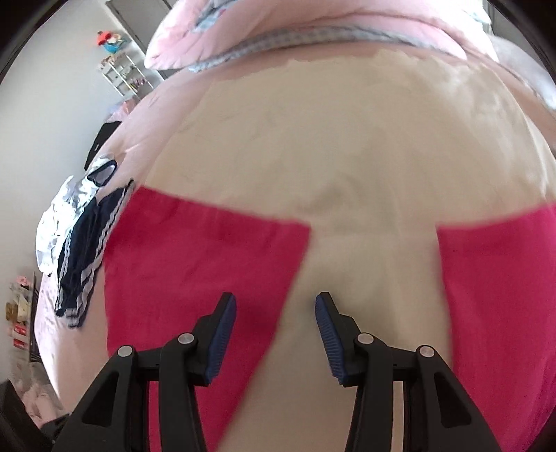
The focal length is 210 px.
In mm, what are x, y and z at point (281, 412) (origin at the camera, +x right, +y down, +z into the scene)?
(3, 104, 96)

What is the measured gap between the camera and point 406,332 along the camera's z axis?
0.095 metres

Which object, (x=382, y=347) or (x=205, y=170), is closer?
(x=382, y=347)

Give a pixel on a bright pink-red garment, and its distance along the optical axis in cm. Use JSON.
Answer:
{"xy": [194, 250], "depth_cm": 16.2}

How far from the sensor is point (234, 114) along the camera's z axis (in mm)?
245

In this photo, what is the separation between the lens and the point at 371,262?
0.389 ft

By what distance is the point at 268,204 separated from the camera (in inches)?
6.36

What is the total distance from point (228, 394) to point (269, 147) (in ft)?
0.669

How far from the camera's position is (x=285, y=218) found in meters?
0.151

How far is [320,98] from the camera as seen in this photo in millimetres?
201

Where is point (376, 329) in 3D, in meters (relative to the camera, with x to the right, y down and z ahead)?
(0.055, 0.050, 0.102)

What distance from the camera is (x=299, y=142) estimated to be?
0.589 ft

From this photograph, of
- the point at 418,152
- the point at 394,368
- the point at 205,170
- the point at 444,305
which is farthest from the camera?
the point at 205,170

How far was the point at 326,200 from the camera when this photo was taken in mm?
146

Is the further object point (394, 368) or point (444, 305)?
point (444, 305)

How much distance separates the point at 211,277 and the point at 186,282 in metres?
0.023

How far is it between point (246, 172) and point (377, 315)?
15.5cm

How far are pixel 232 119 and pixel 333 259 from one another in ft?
0.714
